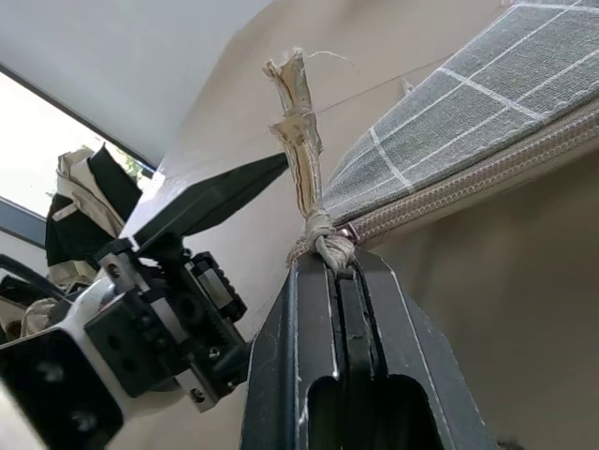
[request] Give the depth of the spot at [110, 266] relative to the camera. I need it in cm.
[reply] Estimated at 15.1 cm.
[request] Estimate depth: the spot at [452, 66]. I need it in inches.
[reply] Close to 5.4 in.
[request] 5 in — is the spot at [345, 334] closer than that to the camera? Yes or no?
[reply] Yes.
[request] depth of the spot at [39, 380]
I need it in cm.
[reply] The camera is 12.6 cm from the spot at [39, 380].
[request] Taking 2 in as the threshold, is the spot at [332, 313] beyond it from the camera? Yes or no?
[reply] Yes.
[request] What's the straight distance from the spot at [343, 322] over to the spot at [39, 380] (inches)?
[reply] I'd say 4.7 in.
